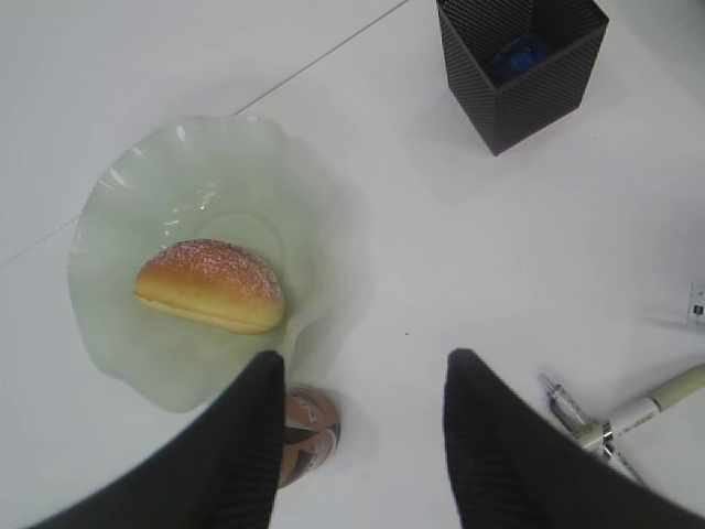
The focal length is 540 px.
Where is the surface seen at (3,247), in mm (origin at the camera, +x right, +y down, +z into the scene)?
(-326, 1, 510)

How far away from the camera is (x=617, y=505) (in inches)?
2.59

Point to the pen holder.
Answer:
(518, 67)

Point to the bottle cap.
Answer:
[307, 431]

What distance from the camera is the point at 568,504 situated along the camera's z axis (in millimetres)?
66

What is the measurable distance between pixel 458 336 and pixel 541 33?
8.90 inches

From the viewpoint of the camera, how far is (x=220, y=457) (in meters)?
0.077

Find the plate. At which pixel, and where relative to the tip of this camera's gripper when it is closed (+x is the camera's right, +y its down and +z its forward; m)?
(299,200), offset (-0.044, -0.068, 0.299)

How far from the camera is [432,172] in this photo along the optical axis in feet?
1.380

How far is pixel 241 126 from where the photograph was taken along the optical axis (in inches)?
16.25

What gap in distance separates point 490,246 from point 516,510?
335 mm

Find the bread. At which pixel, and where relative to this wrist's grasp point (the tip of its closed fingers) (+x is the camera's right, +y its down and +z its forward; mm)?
(208, 287), offset (-103, -4, 257)

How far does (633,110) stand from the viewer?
15.48 inches

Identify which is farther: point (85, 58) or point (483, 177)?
point (85, 58)

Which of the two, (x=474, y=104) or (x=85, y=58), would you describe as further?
(x=85, y=58)

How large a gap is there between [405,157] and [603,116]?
145 millimetres

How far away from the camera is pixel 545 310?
1.246 ft

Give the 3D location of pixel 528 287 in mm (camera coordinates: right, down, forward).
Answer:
(124, 29, 385)

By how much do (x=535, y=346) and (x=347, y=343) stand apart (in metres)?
0.135

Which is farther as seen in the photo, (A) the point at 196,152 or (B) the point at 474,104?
(A) the point at 196,152

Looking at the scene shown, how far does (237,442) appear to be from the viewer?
82 mm
